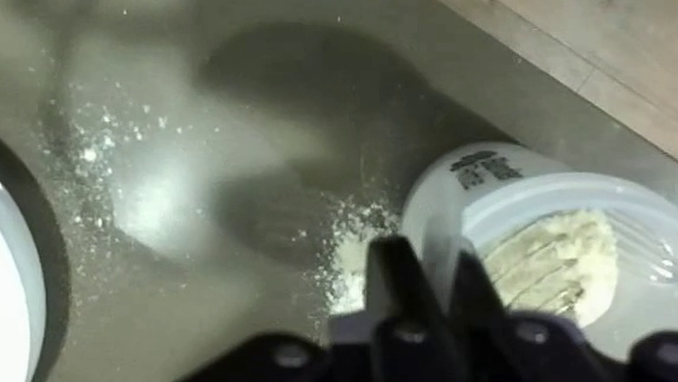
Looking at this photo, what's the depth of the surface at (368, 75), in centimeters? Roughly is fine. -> 35 centimeters.
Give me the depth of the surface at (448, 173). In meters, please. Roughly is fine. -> 0.32 meters.
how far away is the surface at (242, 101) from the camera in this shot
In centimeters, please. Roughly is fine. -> 35 centimeters.
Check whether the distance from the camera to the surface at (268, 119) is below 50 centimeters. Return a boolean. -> True
